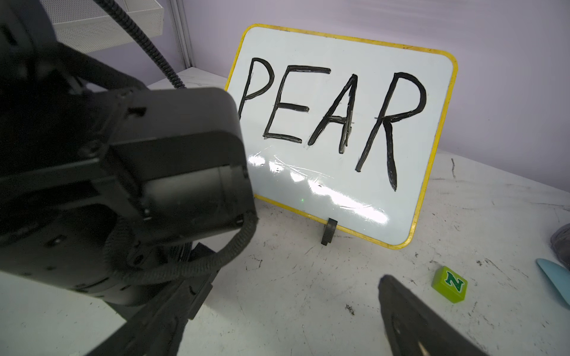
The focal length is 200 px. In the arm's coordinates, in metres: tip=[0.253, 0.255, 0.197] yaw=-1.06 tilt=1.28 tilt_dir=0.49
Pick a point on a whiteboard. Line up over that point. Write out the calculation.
Whiteboard: at (339, 124)
Spot straight below the gripper: (273, 352)
Gap right in the image ~ 0.093 m
Gap up in the image ~ 0.245 m
Image right, in the arm's axes = (cos(yaw), sin(yaw)) = (cos(-1.06), sin(-1.06)) = (0.489, -0.872)
Image up, in the arm's axes = (-sin(yaw), cos(yaw)) = (0.872, 0.489)
Move = gap right * image right + gap up * image up = 0.093 * (0.489, -0.872) + 0.245 * (0.872, 0.489) = (0.259, 0.039) m
New position = tip + move = (0.253, 0.255) + (0.259, 0.039) = (0.512, 0.294) m
Length of the move = sqrt(0.259**2 + 0.039**2) = 0.262 m
Already lined up (within 0.02 m)? 0.262 >= 0.02, so no
